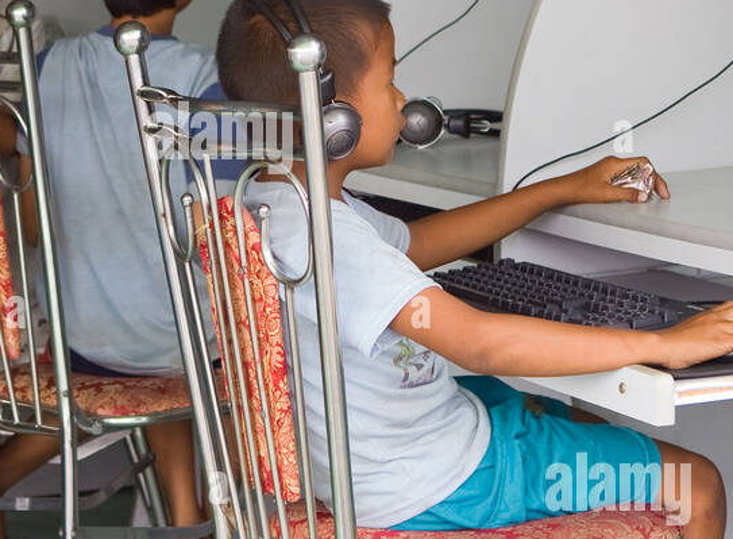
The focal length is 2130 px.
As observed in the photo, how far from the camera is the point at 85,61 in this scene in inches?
98.3

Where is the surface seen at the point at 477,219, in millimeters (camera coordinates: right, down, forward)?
(112, -51, 2174)

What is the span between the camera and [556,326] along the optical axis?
183 cm

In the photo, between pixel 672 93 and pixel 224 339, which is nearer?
pixel 224 339

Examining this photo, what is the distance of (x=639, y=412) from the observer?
1.80 metres

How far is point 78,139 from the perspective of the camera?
2483 mm

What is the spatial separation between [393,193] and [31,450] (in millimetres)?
667

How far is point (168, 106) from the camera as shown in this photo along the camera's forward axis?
1806 millimetres

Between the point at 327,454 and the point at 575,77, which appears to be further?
the point at 575,77

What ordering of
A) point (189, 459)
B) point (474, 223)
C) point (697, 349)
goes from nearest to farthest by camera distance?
point (697, 349), point (474, 223), point (189, 459)

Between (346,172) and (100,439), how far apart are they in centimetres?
104

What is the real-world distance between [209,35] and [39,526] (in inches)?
32.3

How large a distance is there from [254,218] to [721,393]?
16.2 inches

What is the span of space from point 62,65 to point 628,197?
74 cm

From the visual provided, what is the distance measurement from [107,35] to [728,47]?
0.73 m

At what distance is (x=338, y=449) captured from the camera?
1.71 meters

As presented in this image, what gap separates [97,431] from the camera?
2.37 metres

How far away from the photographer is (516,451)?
76.3 inches

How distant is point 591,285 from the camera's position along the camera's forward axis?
200 cm

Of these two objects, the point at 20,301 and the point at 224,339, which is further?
the point at 20,301

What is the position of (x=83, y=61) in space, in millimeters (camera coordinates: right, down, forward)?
(-335, -246, 2500)

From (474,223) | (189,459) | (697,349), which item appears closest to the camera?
(697,349)

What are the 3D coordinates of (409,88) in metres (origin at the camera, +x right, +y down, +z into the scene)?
(0.06, -0.24, 2.78)
